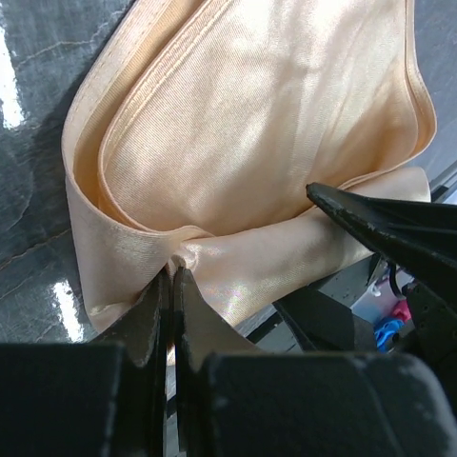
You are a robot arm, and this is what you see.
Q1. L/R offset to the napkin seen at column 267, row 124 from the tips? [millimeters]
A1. Right by 41 mm

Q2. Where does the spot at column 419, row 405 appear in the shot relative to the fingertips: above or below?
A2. Below

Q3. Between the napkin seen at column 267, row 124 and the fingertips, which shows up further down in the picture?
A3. The fingertips

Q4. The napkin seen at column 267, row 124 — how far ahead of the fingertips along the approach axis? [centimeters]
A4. 5.6 cm

